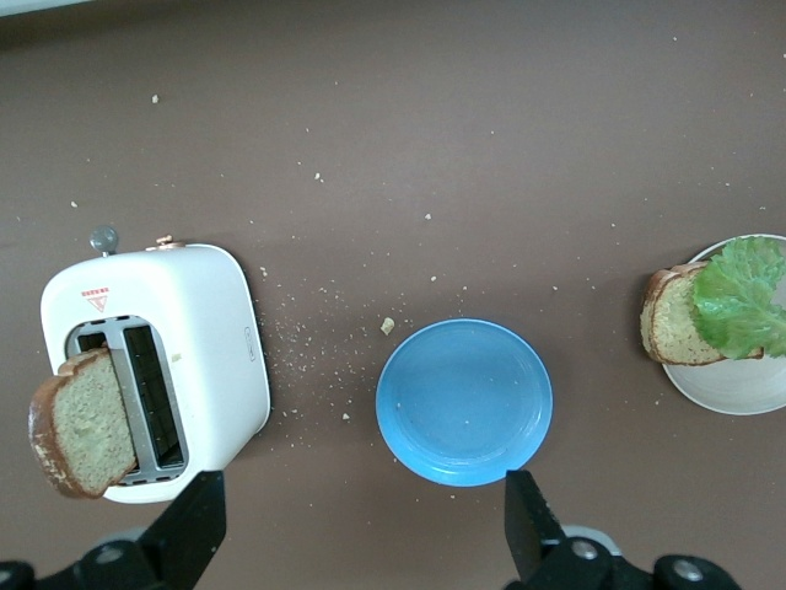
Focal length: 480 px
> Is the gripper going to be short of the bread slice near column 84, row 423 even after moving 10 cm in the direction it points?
yep
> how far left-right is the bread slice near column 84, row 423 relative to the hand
0.234 m left
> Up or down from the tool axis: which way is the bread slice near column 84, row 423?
down
